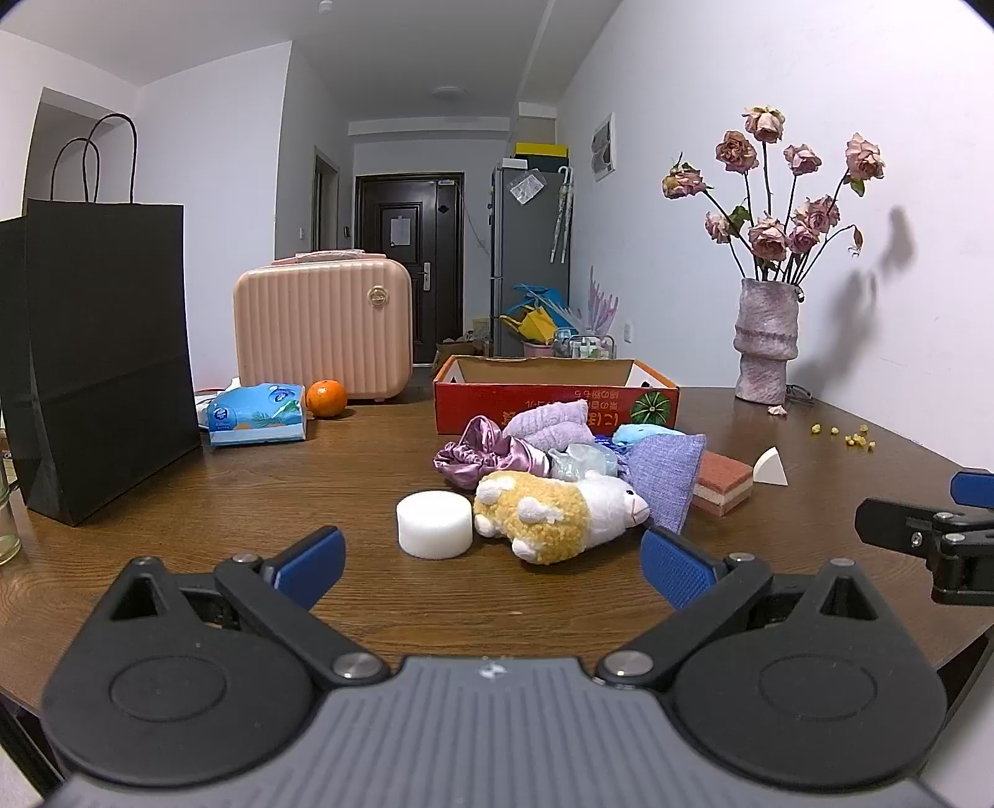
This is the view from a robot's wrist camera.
Pushing the orange at x=326, y=396 leftward: does that bring it nearer the image centre? Answer: no
Suppose a person claims the orange at x=326, y=396 is closer to the lens than the plush alpaca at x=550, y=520. Is that person right or wrong? Answer: wrong
If you faced the camera, which of your ears, right or left, would be nearer to the pink ribbed suitcase at x=312, y=318? Answer: right
With pixel x growing to the right, is the x of the blue tissue pack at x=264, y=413 minus the x of the plush alpaca positive or negative? Answer: negative
If the image were mirrored left to right before planning, on which side, right or left, would the blue tissue pack appear? Answer: right
If I want to set a napkin beside the orange at x=326, y=396 on the side facing the plush alpaca, which side of the orange at x=326, y=396 is that in the image, right or left? Answer: right
